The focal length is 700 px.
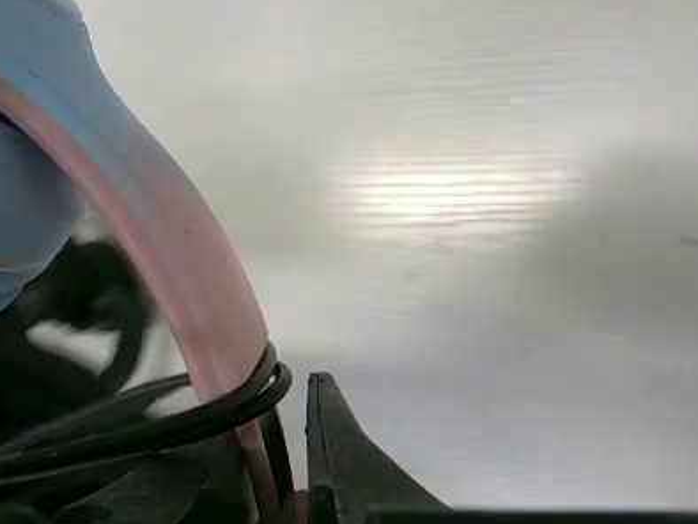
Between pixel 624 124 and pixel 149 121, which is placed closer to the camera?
pixel 624 124

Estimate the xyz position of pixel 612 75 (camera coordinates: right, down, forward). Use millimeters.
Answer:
(118, -84, 322)

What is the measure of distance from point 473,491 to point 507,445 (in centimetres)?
3.2

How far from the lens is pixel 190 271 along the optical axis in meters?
0.095

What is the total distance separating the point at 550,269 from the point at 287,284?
156 millimetres

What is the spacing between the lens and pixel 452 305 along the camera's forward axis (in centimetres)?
36.2

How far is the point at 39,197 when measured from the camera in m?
0.099

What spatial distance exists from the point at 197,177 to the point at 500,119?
206 mm

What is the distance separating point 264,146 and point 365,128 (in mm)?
72

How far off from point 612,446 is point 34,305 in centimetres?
35.9

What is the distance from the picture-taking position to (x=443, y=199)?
1.199 feet

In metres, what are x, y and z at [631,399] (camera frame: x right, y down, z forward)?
(0.127, 0.062, 0.316)

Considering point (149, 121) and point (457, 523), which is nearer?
point (457, 523)

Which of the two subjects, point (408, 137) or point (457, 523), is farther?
point (408, 137)

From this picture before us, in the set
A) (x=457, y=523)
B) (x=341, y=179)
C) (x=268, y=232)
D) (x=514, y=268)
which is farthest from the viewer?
(x=268, y=232)

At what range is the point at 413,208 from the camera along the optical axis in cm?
37.5

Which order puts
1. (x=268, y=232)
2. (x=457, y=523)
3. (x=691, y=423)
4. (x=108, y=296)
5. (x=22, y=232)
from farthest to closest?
(x=108, y=296)
(x=268, y=232)
(x=691, y=423)
(x=22, y=232)
(x=457, y=523)

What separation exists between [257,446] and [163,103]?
1.366 ft

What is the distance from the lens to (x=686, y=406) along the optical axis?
304 mm

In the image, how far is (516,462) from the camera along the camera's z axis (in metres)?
0.344

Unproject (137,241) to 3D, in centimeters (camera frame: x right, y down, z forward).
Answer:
(-2.8, -0.3, 9.2)

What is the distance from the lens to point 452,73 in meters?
0.364

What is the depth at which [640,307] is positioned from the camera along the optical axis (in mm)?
315
